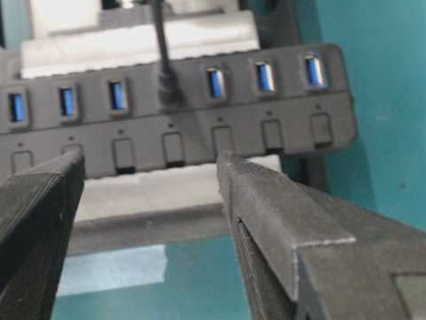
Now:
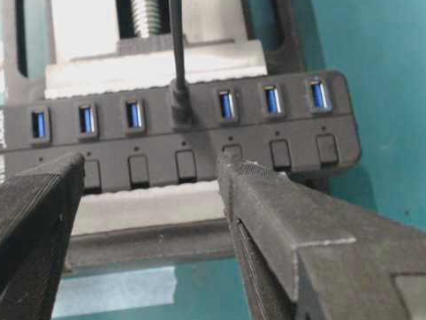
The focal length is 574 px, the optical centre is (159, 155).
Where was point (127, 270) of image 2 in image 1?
[115, 250]
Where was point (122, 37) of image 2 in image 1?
[104, 8]
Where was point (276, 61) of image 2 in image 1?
[268, 28]
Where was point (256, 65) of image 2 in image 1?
[248, 39]
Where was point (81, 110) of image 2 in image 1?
[62, 90]
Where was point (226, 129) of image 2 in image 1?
[215, 109]
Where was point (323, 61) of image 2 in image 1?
[319, 25]
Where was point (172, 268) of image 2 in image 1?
[162, 246]
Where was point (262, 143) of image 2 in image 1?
[253, 124]
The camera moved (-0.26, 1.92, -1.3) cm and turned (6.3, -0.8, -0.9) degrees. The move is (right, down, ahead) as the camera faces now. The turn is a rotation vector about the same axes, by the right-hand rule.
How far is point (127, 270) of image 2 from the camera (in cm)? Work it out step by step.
Same point in image 1: (115, 250)
Lens distortion: small
Without the rotation = (115, 250) rotated by (-6.3, 0.8, 0.9) degrees = (120, 316)
Shift in y = 316 - 270 = 46 px
Pixels from centre = 316 - 155 = 161 px
Depth = (focal length × move down - pixels from centre × move ahead) / shift = (574 × 1.92 - 161 × (-1.3)) / 46 = (1102.08 - (-209.3)) / 46 = 1311.38 / 46 = 28.5 cm
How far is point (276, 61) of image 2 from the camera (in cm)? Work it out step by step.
Same point in image 1: (268, 28)
Lens distortion: small
Without the rotation = (268, 28) rotated by (-6.3, 0.8, 0.9) degrees = (276, 94)
Shift in y = 94 - 61 = 33 px
Pixels from centre = 94 - 155 = -61 px
Depth = (focal length × move down - pixels from centre × move ahead) / shift = (574 × 1.92 - (-61) × (-1.3)) / 33 = (1102.08 - 79.3) / 33 = 1022.78 / 33 = 31.0 cm
